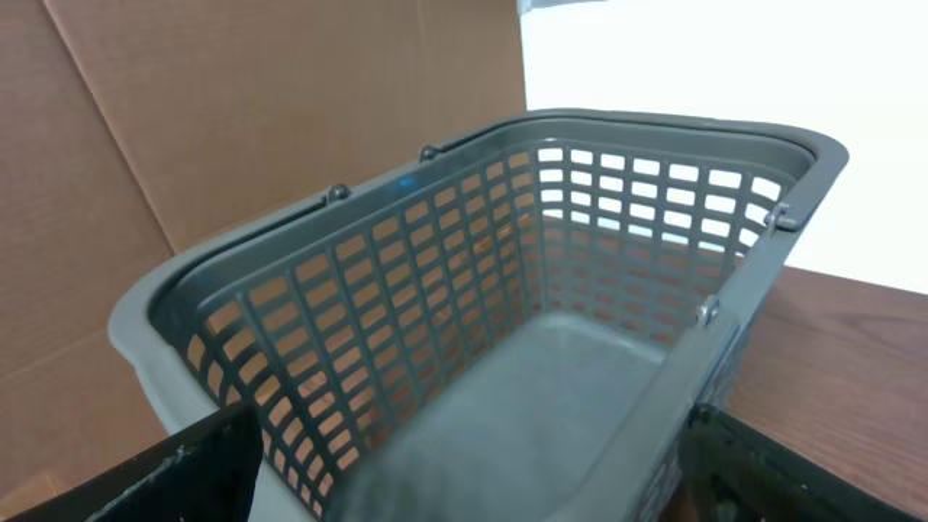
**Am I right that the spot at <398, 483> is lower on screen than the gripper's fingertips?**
yes

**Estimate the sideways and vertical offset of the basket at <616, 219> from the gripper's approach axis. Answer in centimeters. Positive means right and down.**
(+15.2, +10.2)

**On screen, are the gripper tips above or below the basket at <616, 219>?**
below

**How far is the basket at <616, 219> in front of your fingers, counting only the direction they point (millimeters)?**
381

